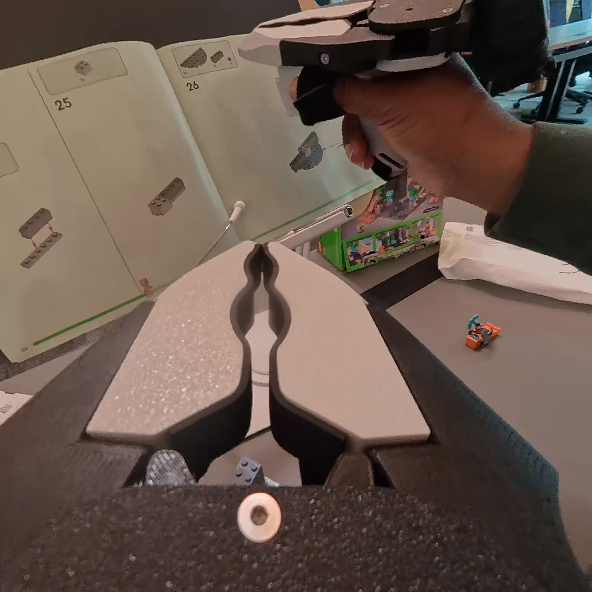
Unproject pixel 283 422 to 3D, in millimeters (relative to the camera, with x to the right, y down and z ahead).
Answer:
(-3, 25, 73)

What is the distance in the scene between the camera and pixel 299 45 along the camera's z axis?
19.9 centimetres

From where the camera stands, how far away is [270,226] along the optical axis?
1.052ft

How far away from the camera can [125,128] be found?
236 millimetres

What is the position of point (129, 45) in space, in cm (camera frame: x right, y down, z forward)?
(-11.9, -17.9, 23.1)

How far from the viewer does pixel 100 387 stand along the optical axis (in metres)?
0.069

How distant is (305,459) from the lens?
0.254 feet

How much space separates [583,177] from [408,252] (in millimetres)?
412

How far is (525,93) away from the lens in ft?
14.189

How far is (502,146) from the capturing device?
21.1 cm

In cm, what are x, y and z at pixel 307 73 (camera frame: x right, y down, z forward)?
(0.6, -14.0, 21.6)

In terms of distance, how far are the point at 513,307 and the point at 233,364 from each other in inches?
19.97

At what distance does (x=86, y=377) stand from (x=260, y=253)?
6.5 cm

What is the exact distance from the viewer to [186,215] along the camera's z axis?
26.4 centimetres

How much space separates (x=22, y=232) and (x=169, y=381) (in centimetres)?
22.4

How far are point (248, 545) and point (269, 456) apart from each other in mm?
322

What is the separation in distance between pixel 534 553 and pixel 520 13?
0.216 metres

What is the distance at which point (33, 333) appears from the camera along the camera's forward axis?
9.19 inches
